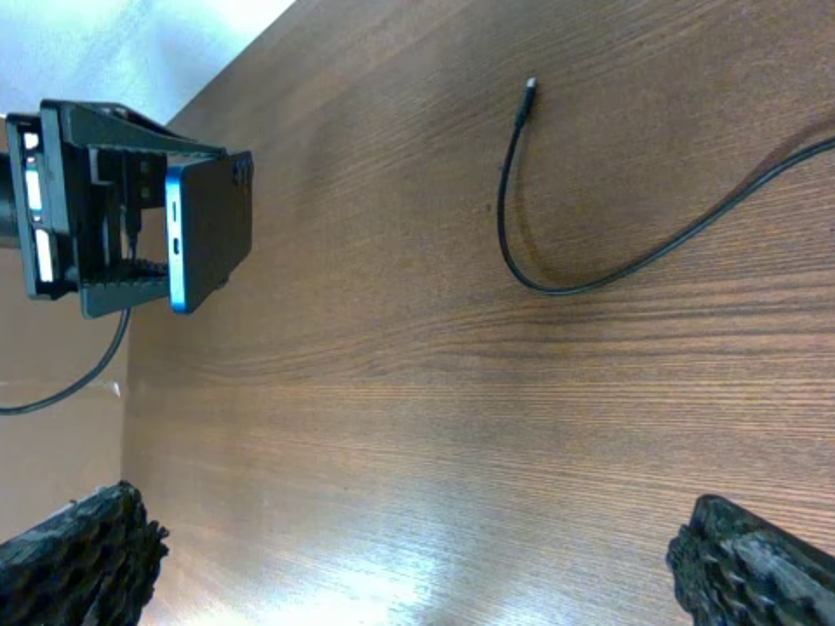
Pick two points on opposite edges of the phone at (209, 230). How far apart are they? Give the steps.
Physical span ≈ 7.2 cm
Edges: (209, 160), (209, 294)
Apparent span = 294 - 160 = 134 px
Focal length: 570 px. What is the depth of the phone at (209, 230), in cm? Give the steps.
Depth = focal length × physical span / apparent span = 570 × 7.2 / 134 = 30.6 cm
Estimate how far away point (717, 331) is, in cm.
27.9
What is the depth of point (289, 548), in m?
0.54
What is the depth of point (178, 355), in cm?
77.5
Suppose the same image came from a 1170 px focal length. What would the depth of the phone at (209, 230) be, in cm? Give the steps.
Depth = focal length × physical span / apparent span = 1170 × 7.2 / 134 = 62.9 cm
